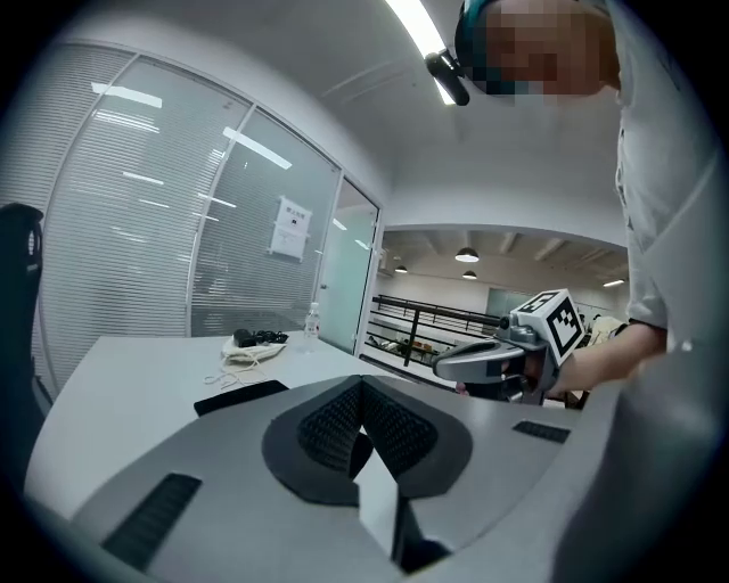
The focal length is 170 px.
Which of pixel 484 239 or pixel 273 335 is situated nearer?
pixel 273 335

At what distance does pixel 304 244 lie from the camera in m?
1.509

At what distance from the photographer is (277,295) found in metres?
1.374

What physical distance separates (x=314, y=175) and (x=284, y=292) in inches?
44.90

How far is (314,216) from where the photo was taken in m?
1.544

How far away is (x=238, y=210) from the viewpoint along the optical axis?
0.991m

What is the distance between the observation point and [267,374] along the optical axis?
0.483m

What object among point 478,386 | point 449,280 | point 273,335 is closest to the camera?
point 478,386

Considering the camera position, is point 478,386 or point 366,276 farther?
point 366,276

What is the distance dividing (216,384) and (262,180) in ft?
4.485

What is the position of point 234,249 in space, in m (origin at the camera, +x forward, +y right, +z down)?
(1.028, -0.896, -0.294)

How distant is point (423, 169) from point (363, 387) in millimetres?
3045

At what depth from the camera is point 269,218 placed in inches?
46.97

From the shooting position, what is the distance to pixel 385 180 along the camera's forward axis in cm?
239.4

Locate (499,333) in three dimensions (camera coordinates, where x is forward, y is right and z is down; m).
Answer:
(0.199, 0.191, 0.058)

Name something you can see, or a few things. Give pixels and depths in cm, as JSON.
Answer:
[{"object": "bag", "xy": [253, 354], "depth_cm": 50.0}]

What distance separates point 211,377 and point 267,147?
5.124ft

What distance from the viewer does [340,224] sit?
77.33 inches
